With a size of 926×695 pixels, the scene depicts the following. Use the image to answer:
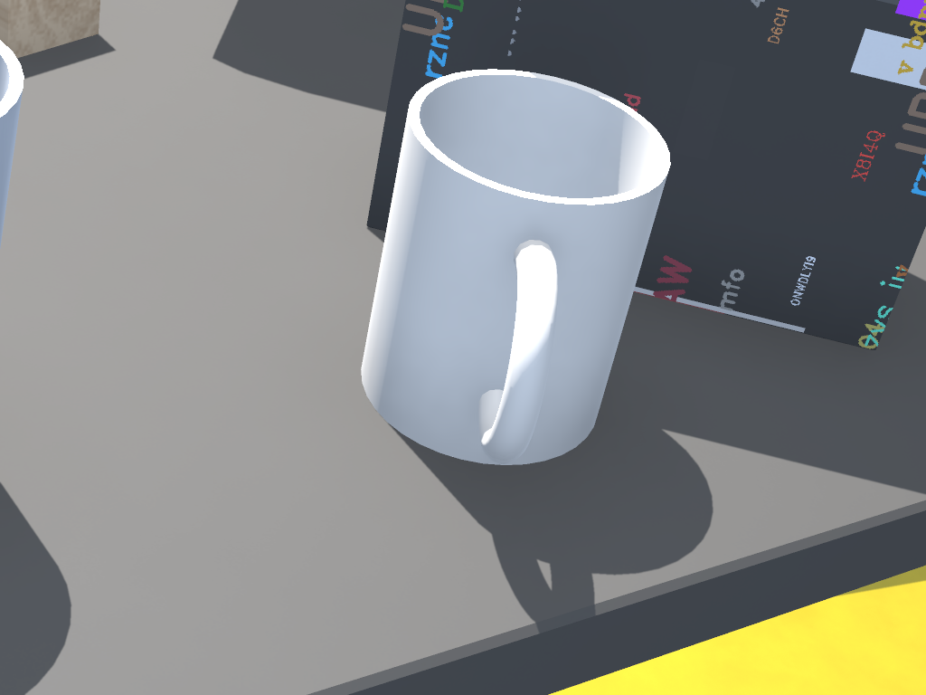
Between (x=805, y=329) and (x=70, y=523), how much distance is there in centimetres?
24.8

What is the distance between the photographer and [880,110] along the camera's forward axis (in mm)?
489

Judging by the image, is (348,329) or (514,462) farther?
(348,329)

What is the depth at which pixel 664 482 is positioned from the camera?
1.513ft

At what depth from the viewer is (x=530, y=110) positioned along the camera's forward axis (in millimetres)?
465

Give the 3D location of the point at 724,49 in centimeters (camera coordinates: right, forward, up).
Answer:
(7.7, 48.6, 8.8)

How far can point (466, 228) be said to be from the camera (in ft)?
1.360

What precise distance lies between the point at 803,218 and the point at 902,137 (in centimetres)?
3.9

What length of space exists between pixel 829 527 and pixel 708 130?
12.6cm

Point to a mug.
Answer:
[501,245]

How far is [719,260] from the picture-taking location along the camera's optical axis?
526 millimetres

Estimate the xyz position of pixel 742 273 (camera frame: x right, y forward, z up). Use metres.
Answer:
(0.089, 0.527, 0.023)

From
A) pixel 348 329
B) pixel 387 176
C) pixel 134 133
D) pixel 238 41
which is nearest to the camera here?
pixel 348 329

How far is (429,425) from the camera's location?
1.478ft

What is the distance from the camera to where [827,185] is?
0.505 meters

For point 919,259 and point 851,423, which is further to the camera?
point 919,259

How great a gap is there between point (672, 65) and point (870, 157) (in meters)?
0.066

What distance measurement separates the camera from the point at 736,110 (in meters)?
0.496
